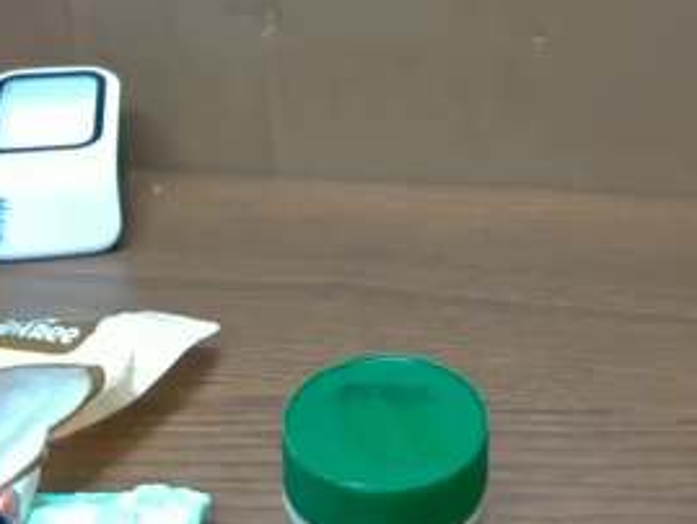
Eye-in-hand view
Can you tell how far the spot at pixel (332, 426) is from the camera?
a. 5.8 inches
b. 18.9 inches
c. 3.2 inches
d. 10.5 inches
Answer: d
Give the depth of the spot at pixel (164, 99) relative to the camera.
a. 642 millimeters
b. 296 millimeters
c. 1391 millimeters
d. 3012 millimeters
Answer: a
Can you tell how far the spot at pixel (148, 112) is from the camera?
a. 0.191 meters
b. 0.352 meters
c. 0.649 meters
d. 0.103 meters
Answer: c
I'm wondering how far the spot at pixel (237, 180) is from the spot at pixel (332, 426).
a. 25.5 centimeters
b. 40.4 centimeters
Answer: b
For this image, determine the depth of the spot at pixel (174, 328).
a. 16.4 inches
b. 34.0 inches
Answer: a
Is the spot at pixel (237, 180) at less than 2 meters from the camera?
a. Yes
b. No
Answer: a
